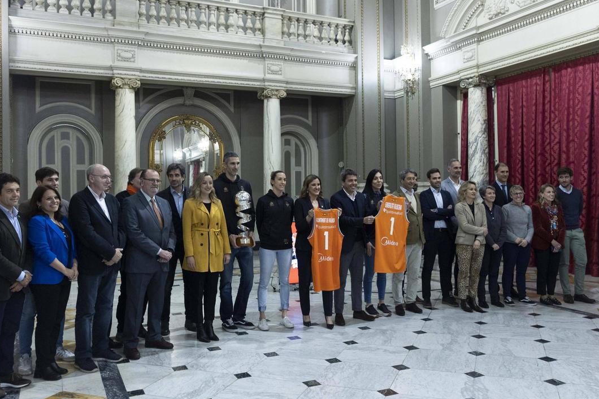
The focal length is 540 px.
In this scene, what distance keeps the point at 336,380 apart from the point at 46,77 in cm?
849

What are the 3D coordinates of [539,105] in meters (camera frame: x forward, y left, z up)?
(8.77, -3.92, 1.53)

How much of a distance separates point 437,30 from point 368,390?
8358mm

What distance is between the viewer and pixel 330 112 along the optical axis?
12295mm

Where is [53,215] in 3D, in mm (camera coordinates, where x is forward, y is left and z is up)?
(4007, 1811, -114)

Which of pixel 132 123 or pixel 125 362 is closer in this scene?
pixel 125 362

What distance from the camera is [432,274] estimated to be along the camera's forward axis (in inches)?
340

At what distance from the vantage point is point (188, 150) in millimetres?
11269

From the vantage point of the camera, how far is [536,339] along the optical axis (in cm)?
489

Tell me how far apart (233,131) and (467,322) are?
7296 millimetres

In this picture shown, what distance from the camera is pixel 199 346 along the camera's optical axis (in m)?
4.86

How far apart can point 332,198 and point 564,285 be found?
3111mm

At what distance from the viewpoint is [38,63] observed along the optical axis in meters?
9.05

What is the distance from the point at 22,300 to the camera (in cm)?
382

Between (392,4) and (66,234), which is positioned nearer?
(66,234)

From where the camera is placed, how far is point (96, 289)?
4237 millimetres

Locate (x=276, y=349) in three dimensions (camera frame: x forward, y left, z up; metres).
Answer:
(4.74, 0.20, -1.31)

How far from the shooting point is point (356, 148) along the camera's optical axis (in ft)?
37.3

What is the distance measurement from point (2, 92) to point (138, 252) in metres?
5.84

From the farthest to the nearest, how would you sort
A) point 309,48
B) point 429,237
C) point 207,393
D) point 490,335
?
point 309,48, point 429,237, point 490,335, point 207,393

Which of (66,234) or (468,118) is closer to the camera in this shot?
(66,234)

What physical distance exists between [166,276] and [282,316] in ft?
4.48

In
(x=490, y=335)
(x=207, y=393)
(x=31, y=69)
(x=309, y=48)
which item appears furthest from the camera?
(x=309, y=48)
